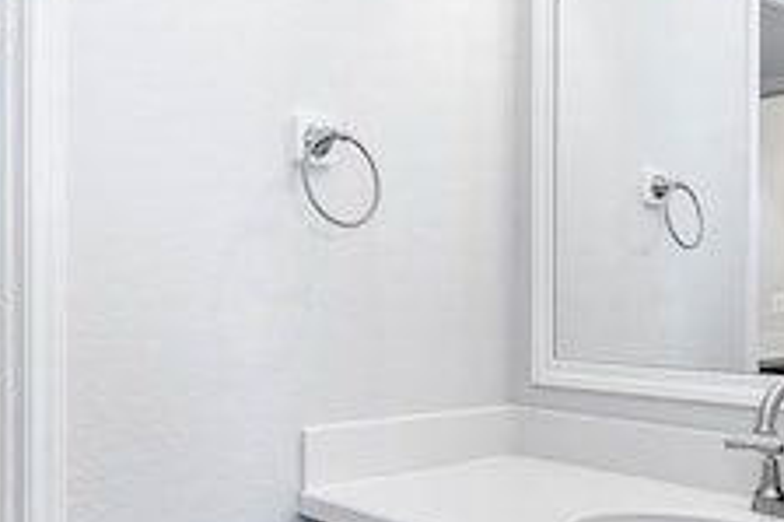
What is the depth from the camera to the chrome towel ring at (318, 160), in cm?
154.8
